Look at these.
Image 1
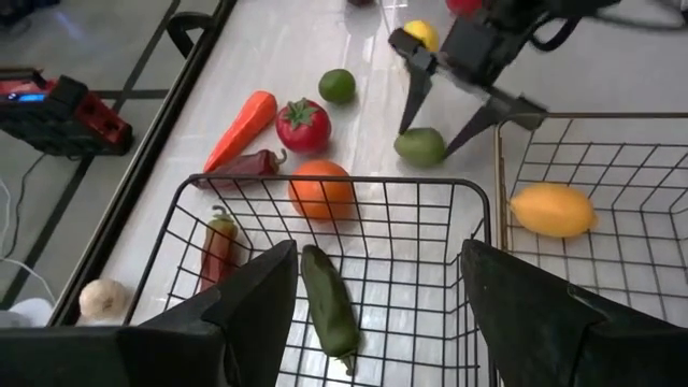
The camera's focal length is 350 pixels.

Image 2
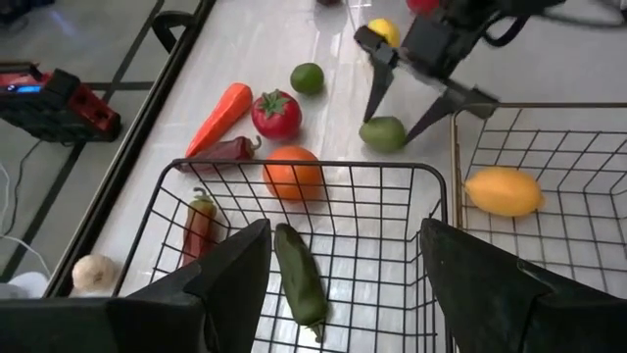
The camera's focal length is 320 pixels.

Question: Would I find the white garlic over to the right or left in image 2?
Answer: left

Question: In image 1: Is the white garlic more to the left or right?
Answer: left

